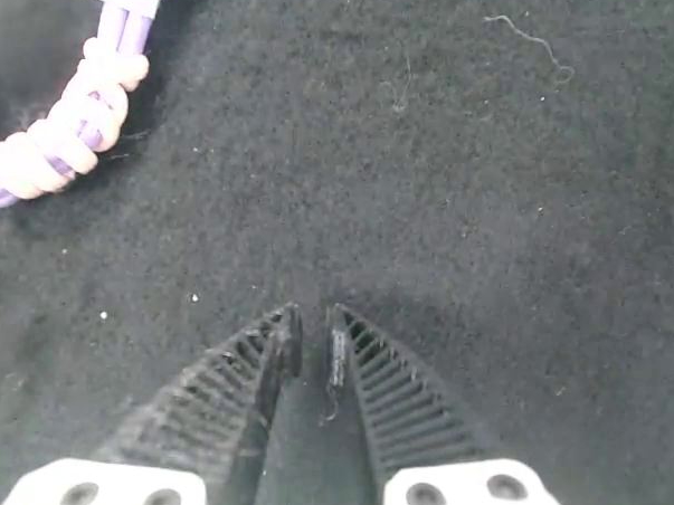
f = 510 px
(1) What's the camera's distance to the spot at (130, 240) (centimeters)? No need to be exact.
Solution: Approximately 16 cm.
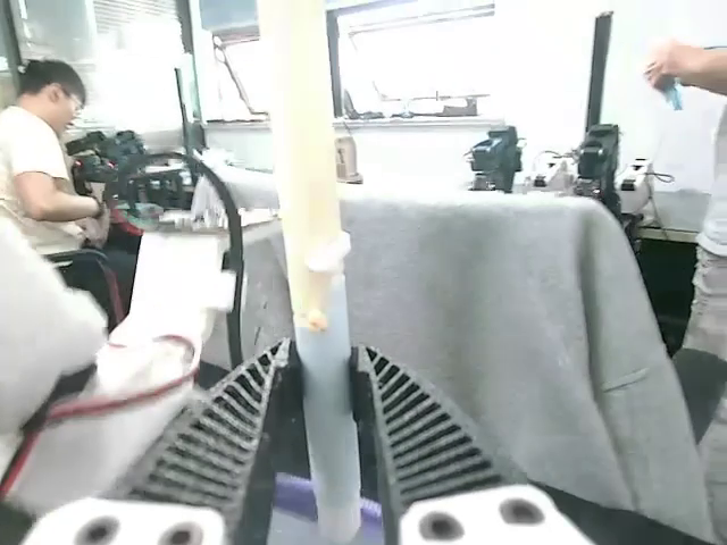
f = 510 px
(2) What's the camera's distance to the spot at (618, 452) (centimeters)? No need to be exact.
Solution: Approximately 40 cm.
